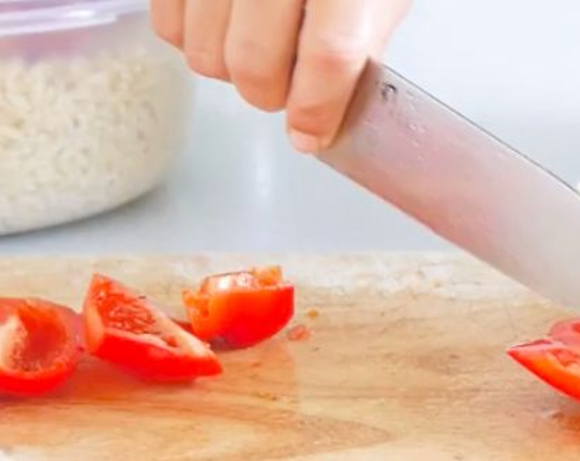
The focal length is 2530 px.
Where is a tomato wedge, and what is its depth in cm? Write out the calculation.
Position in the image: (141, 336)
Edges: (85, 301), (216, 374)
Span in pixels = √((216 - 85)² + (374 - 301)²) = 150 px
Real span ≈ 4.6 cm
Depth = focal length · real span / span in pixels = 2530 · 4.6 / 150 = 77.6 cm
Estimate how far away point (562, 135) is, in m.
1.033
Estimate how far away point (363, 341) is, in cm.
80.4
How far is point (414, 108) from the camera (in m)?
0.732
